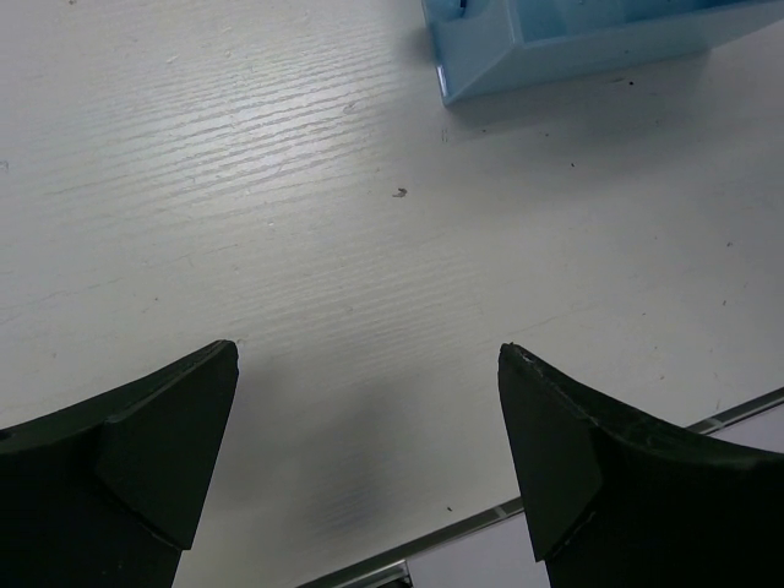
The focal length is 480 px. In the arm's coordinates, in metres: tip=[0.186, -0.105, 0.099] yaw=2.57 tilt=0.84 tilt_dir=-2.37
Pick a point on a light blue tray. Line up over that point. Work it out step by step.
Light blue tray: pixel (496, 45)
Where the gripper would land: (328, 318)
Error right in the image ≈ 0.055 m
Error up in the image ≈ 0.108 m
Image right, in the arm's axes = (cos(yaw), sin(yaw)) = (cos(2.57), sin(2.57)) = (-0.841, 0.541)
Image up, in the arm's axes = (-sin(yaw), cos(yaw)) = (-0.541, -0.841)
Move = error right × image right + error up × image up = 0.055 × (-0.841, 0.541) + 0.108 × (-0.541, -0.841) = (-0.105, -0.061) m
Goal = tip + move = (0.186, -0.105) + (-0.105, -0.061) = (0.081, -0.166) m
Length of the move = √((-0.105)² + (-0.061)²) = 0.121 m
Lined up before moving (within 0.02 m)? 0.121 ≥ 0.02, so no
